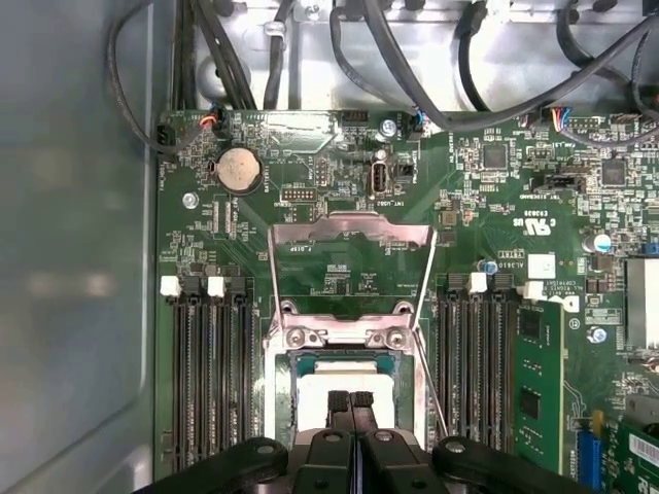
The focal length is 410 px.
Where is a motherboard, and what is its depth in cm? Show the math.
Location: (321, 234)
Edges: (158, 291), (651, 306)
Span in the image = √((651 - 158)² + (306 - 291)²) = 493 px
Physical span ≈ 22.0 cm
Distance from the camera = focal length · physical span / span in the image = 410 · 22.0 / 493 = 18.3 cm
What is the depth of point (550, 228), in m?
0.196
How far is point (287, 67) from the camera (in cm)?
21.2
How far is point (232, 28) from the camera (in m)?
0.215
